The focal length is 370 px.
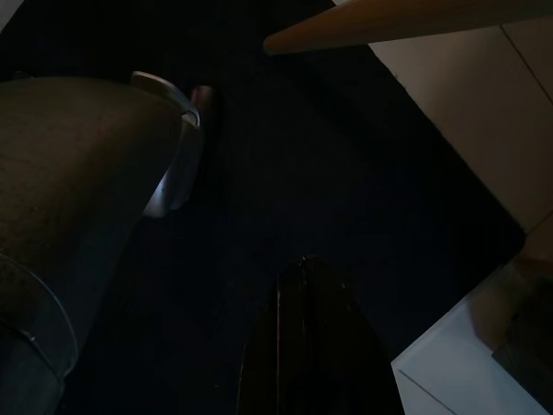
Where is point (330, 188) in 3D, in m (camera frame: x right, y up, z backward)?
(0.096, 0.034, -0.658)

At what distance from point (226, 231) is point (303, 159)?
0.601 ft

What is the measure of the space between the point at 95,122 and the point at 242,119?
0.486 metres

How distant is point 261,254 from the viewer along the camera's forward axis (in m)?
0.665

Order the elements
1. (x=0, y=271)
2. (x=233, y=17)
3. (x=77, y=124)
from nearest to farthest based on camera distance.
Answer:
(x=0, y=271) < (x=77, y=124) < (x=233, y=17)

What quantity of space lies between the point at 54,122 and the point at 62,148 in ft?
0.046

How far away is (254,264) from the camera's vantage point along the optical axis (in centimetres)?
66.7

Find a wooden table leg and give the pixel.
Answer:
[409, 19]

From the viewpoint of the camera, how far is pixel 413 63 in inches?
24.08

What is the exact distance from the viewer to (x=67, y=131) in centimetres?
13.2

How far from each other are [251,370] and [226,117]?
1.881 ft

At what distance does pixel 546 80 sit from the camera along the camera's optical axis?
645 mm

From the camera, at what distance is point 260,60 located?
1.980ft

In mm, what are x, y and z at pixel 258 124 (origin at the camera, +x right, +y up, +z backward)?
(-30, 140, -623)

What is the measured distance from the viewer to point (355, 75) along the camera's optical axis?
2.035ft

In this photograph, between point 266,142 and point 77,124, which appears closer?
point 77,124

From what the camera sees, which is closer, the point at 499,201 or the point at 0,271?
the point at 0,271

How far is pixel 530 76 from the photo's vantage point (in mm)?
642
